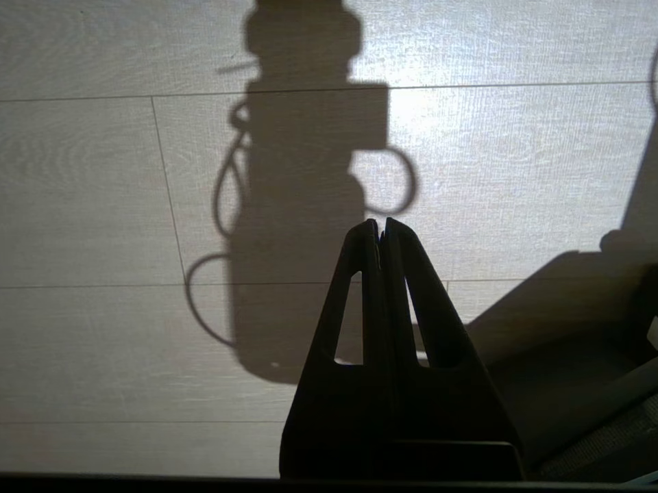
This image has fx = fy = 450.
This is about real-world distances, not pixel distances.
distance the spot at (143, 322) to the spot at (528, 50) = 0.480 m
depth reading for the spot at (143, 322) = 0.512 m
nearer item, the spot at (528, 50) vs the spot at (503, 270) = the spot at (528, 50)
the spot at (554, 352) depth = 0.481 m
